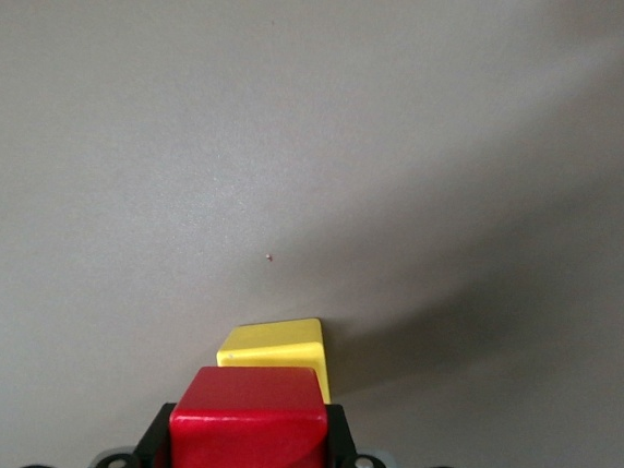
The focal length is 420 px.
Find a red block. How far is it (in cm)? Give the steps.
Position in the image: (249, 426)
Opposite edges: (171, 445), (324, 445)
Apparent size = 324 − 171 = 153 px
Physical size ≈ 4.8 cm
Distance = focal length × physical size / apparent size = 420 × 4.8 / 153 = 13.2 cm
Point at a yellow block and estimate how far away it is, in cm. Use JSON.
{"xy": [278, 344], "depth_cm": 19.5}
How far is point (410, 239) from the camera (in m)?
0.228
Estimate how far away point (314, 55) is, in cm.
21.9
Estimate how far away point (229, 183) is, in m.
0.230
